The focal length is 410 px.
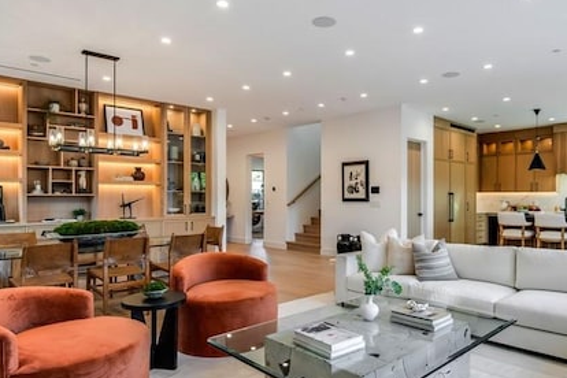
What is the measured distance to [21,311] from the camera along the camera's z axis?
264cm

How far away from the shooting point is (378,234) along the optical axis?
7.81 meters

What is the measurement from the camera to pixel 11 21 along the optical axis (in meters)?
4.25

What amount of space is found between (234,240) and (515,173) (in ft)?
25.0

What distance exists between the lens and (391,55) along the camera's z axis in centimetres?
495

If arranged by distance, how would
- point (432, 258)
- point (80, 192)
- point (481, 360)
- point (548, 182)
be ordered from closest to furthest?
1. point (481, 360)
2. point (432, 258)
3. point (80, 192)
4. point (548, 182)

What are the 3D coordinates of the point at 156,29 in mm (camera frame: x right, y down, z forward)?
(-1292, -1646, 4357)

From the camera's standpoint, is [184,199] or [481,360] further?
[184,199]

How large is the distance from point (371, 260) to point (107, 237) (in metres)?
2.88

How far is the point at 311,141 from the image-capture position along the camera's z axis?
1104 cm

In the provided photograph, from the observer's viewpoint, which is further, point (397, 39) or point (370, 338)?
point (397, 39)

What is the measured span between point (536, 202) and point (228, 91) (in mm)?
8217

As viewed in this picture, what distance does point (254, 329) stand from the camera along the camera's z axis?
2780mm

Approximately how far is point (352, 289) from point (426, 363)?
2.19m

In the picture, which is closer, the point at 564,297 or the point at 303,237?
the point at 564,297

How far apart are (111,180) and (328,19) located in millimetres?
5071

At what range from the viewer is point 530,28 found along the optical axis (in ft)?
13.1

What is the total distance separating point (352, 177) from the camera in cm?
832

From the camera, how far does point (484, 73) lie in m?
5.54

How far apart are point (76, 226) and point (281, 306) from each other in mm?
2363

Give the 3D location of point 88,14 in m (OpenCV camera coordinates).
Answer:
(-1.82, -1.64, 4.02)

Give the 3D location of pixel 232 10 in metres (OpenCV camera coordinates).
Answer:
(-0.46, -1.65, 3.84)

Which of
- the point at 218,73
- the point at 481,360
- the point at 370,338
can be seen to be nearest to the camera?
the point at 370,338
